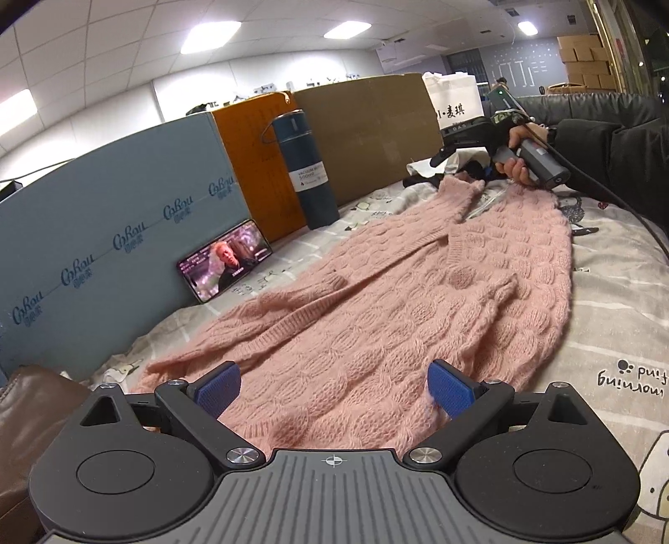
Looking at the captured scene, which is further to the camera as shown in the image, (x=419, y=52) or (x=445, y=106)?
(x=419, y=52)

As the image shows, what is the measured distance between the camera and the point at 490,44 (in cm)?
447.3

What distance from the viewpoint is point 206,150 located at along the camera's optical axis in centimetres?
43.7

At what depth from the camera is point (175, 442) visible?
60mm

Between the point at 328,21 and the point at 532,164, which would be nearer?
the point at 532,164

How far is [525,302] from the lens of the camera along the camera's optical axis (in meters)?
0.19

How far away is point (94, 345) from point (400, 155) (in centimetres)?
76.3

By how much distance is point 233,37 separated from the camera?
9.112 feet

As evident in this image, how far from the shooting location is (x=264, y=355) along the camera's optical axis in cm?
24.7

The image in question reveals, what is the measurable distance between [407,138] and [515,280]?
0.66 meters

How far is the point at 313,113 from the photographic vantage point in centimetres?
59.7

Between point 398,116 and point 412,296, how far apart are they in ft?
2.13

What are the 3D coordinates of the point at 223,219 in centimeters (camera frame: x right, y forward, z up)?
(-18.1, 47.2, 11.0)

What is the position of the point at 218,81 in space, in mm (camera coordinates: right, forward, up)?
(-1661, 3467, 2907)

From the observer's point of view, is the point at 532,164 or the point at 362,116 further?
the point at 362,116

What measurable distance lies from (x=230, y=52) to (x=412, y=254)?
181.15 inches

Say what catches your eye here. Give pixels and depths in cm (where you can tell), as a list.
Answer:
- printed bedsheet (619,293)
- pink sweater (376,301): 26.0 cm

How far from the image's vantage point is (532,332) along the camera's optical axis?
0.516 feet
